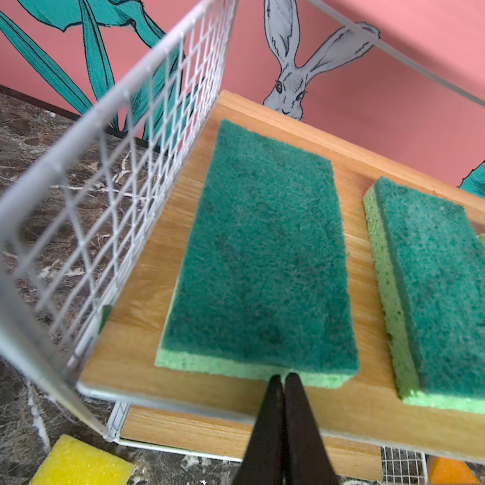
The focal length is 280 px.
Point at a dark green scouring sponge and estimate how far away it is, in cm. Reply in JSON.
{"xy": [260, 316], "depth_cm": 9.8}
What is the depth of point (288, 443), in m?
0.07
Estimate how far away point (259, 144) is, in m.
0.16
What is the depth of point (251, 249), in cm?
11.3
